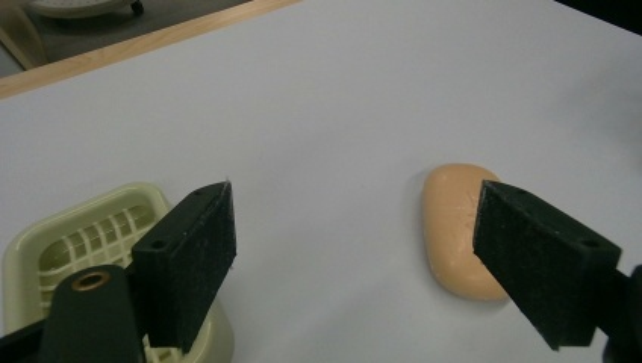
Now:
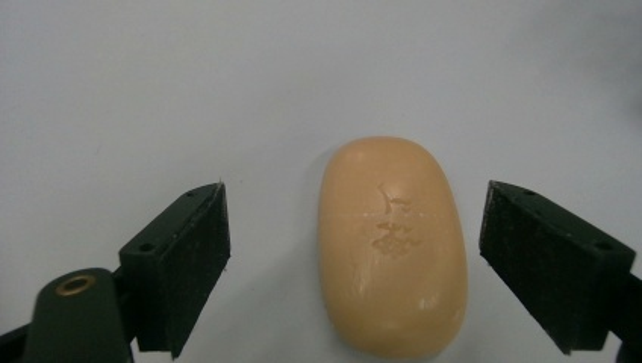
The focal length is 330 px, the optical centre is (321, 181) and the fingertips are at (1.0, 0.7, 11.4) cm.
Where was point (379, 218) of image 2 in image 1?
[468, 210]
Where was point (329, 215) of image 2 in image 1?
[433, 207]
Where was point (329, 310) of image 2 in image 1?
[432, 266]
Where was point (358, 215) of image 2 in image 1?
[453, 207]
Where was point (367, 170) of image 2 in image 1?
[456, 182]
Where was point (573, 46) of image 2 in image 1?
[595, 115]
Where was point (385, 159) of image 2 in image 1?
[468, 176]
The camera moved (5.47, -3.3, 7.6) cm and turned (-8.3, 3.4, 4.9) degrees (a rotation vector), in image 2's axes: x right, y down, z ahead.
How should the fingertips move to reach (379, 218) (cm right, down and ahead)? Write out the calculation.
In image 1: (468, 210)
Lens distortion: small
With the camera's turn undone = (468, 210) rotated by (8.3, -3.4, -4.9) degrees = (445, 150)
Shift in y = 150 − 218 = -68 px
Pixels from centre = 150 − 181 = -31 px
Depth = (focal length × move down − pixels from centre × move ahead) / shift = (330 × (-3.3) − (-31) × 7.6) / (-68) = (-1089 − (-235.6)) / (-68) = -853.4 / (-68) = 12.5 cm
Right of the camera = (x − centre x) × depth / focal length = (379 − 321) × 12.5 / 330 = 2.2 cm
Down from the camera = (y − centre y) × depth / focal length = (218 − 181) × 12.5 / 330 = 1.4 cm
Offset = (right, down, depth) − fingertips = (2.2, 1.4, 12.5) − (1.0, 0.7, 11.4) = (1.2, 0.7, 1.1) cm
Between the fingers? maybe
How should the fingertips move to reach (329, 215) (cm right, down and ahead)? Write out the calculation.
In image 1: (433, 207)
Lens distortion: small
With the camera's turn undone = (433, 207) rotated by (8.3, -3.4, -4.9) degrees = (411, 150)
Shift in x = 411 − 329 = 82 px
Pixels from centre = 411 − 321 = 90 px
Depth = (focal length × move right − pixels from centre × move ahead) / shift = (330 × 5.47 − 90 × 7.6) / 82 = (1805.1 − 684) / 82 = 1121.1 / 82 = 13.7 cm
Right of the camera = (x − centre x) × depth / focal length = (329 − 321) × 13.7 / 330 = 0.3 cm
Down from the camera = (y − centre y) × depth / focal length = (215 − 181) × 13.7 / 330 = 1.4 cm
Offset = (right, down, depth) − fingertips = (0.3, 1.4, 13.7) − (1.0, 0.7, 11.4) = (-0.7, 0.7, 2.3) cm
Between the fingers? no
